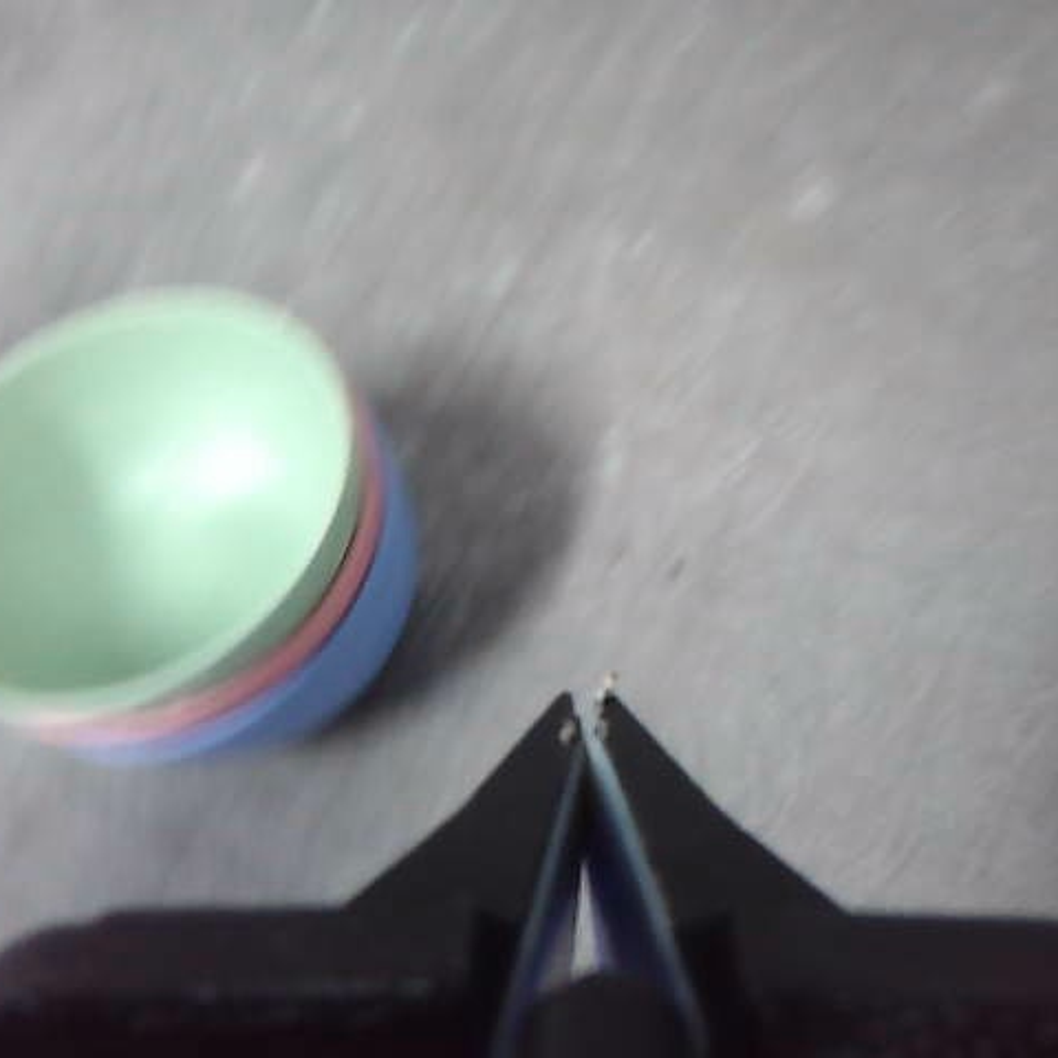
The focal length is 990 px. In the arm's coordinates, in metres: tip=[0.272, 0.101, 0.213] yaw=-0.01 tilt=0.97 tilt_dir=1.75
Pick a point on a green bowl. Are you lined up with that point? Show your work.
Green bowl: pixel (124, 512)
Spot straight below the gripper: (749, 973)
Gap right in the picture: about -0.218 m
Gap up in the picture: about 0.158 m
Picture right, in the arm's axes = (cos(yaw), sin(yaw)) = (cos(-0.01), sin(-0.01)) = (1.000, -0.010)
Picture up, in the arm's axes = (-sin(yaw), cos(yaw)) = (0.010, 1.000)
Move = gap right * picture right + gap up * picture up = -0.218 * (1.000, -0.010) + 0.158 * (0.010, 1.000) = (-0.216, 0.160) m
Goal = tip + move = (0.272, 0.101) + (-0.216, 0.160) = (0.056, 0.261) m
Distance to move = sqrt((-0.216)^2 + 0.160^2) = 0.269 m
Lined up (within 0.02 m)? 0.269 >= 0.02, so no
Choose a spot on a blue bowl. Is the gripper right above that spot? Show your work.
Blue bowl: pixel (320, 688)
Spot straight below the gripper: (749, 973)
Gap right in the picture: about -0.123 m
Gap up in the picture: about 0.077 m
Picture right, in the arm's axes = (cos(yaw), sin(yaw)) = (cos(-0.01), sin(-0.01)) = (1.000, -0.010)
Picture up, in the arm's axes = (-sin(yaw), cos(yaw)) = (0.010, 1.000)
Move = gap right * picture right + gap up * picture up = -0.123 * (1.000, -0.010) + 0.077 * (0.010, 1.000) = (-0.122, 0.078) m
Goal = tip + move = (0.272, 0.101) + (-0.122, 0.078) = (0.150, 0.179) m
Distance to move = sqrt((-0.122)^2 + 0.078^2) = 0.145 m
Lined up (within 0.02 m)? 0.145 >= 0.02, so no
